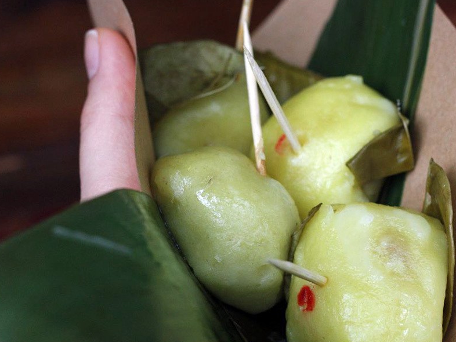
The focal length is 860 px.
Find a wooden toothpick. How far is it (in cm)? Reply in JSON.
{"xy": [253, 106], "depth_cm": 24.1}
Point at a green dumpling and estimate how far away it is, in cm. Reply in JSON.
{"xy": [368, 298], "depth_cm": 20.9}
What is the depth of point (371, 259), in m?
0.213
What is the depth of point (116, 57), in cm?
25.4
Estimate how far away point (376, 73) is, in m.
0.272
